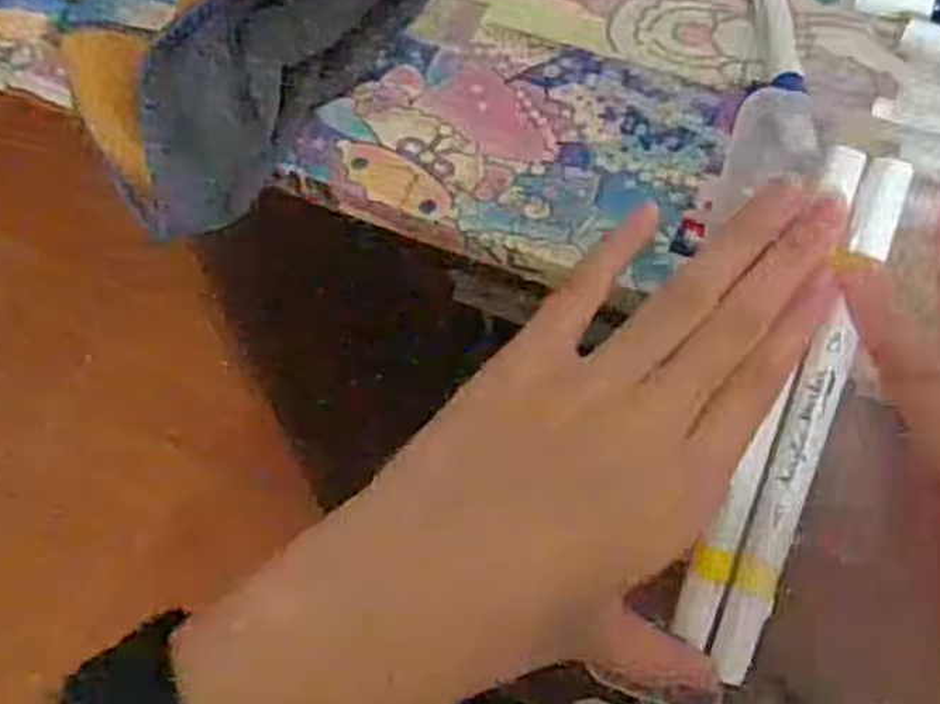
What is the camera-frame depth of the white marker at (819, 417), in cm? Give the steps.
Opposite edges: (896, 159), (721, 683)
Actual span across the line of sight ≈ 16.5 cm
Apparent span = √((896 − 721)² + (683 − 159)²) = 552 px
Focal length ≈ 1030 px
Distance from the camera = focal length × actual span ÷ apparent span = 1030 × 16.5 ÷ 552 = 30.8 cm
